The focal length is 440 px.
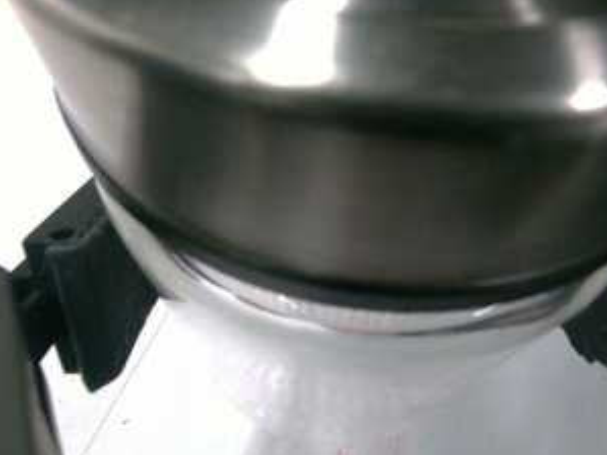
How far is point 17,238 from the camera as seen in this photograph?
22.5cm

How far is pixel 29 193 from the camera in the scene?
0.781 ft

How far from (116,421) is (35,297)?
131 millimetres

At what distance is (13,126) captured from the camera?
10.27 inches

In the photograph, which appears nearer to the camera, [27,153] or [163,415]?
[163,415]

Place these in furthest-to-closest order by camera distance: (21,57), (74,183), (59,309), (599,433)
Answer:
1. (21,57)
2. (74,183)
3. (599,433)
4. (59,309)

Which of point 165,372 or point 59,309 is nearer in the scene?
point 59,309

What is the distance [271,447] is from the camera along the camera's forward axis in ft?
0.58

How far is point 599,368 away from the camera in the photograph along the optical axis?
7.51 inches

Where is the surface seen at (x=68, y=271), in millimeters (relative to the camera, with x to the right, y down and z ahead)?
(-39, 7, 73)

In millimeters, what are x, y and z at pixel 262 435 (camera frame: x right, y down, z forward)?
(-16, 84, 178)

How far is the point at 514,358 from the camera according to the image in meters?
0.19

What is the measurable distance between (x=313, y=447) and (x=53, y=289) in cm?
13.3

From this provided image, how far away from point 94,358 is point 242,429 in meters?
0.12

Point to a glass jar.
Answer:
[329,382]

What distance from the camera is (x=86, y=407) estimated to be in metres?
0.18

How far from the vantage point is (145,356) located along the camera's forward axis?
19.5cm
